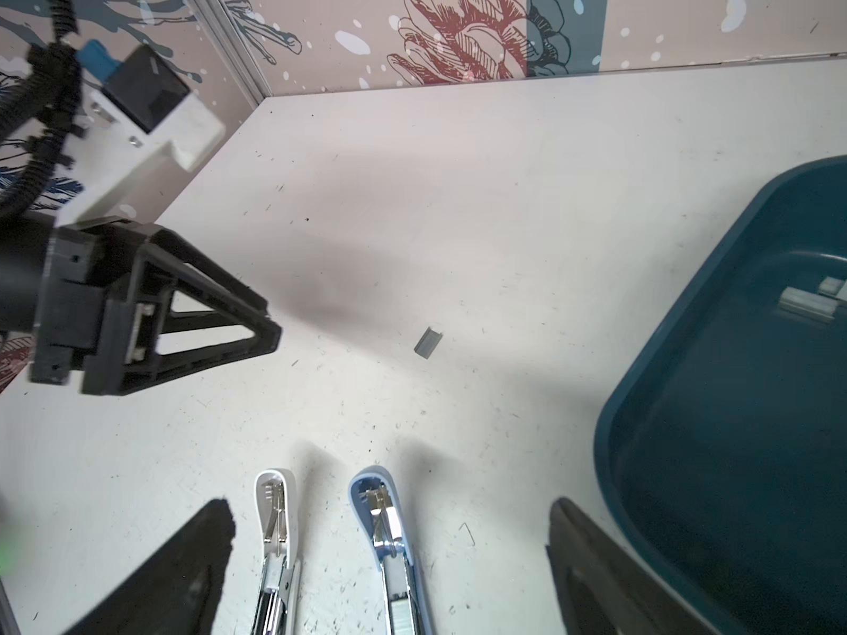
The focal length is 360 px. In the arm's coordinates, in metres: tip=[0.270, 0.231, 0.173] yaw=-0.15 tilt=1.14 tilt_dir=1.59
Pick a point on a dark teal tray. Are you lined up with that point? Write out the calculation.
Dark teal tray: at (748, 431)
Going straight down, the gripper lands at: (478, 559)
Offset right in the image ≈ 0.160 m
Offset up in the image ≈ 0.052 m
Image right, in the arm's axes = (cos(yaw), sin(yaw)) = (cos(-0.15), sin(-0.15)) = (0.989, -0.149)
Image up, in the arm's axes = (-sin(yaw), cos(yaw)) = (0.149, 0.989)
Move = offset right × image right + offset up × image up = 0.160 × (0.989, -0.149) + 0.052 × (0.149, 0.989) = (0.166, 0.028) m
Target = tip + move = (0.270, 0.231) + (0.166, 0.028) = (0.436, 0.259) m
Length of the move = √(0.166² + 0.028²) = 0.168 m
Lined up (within 0.02 m)? 0.168 ≥ 0.02, so no
